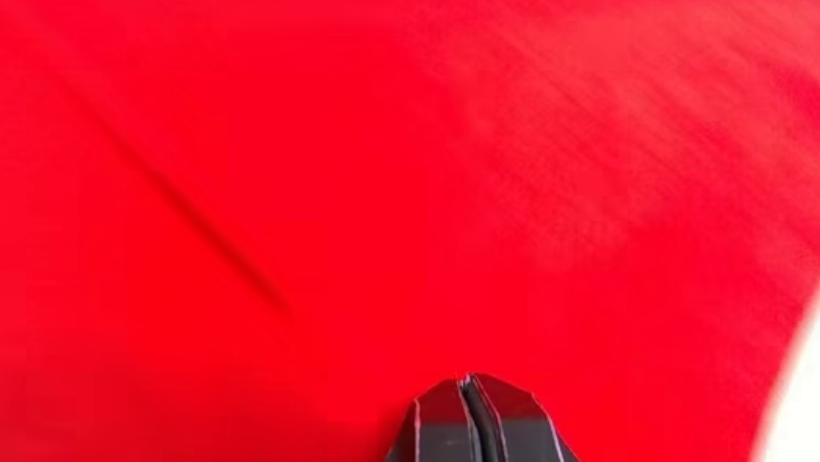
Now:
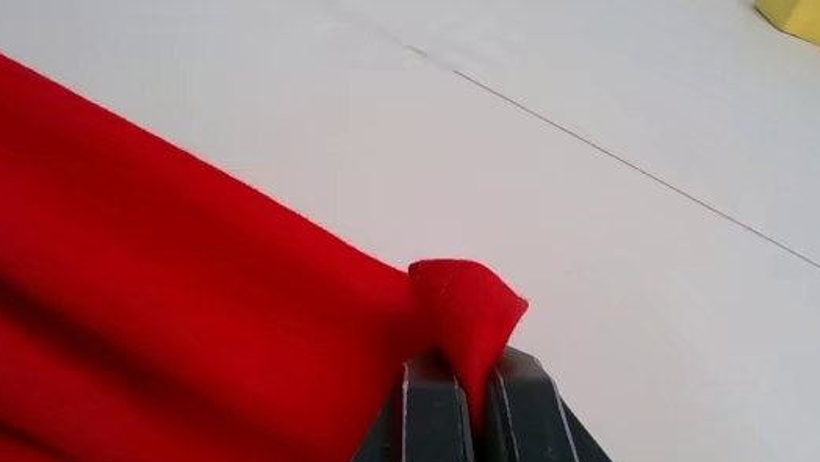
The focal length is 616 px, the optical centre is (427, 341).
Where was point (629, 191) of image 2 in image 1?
out of view
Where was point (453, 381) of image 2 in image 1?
on the gripper
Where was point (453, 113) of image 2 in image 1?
out of view
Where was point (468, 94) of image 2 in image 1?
out of view
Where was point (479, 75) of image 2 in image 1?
out of view
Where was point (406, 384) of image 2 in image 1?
on the gripper
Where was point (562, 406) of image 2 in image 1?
on the gripper
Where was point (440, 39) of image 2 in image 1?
out of view
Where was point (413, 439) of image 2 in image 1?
on the gripper
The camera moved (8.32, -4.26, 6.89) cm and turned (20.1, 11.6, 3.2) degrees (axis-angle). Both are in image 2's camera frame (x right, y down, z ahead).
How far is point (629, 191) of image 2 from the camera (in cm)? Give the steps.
Match in image 1: out of view, so can't triangulate
Depth by eye ≈ 21.8 cm
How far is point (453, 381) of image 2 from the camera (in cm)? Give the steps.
Match in image 1: it moves with the camera, so can't triangulate
Depth by eye ≈ 7.4 cm
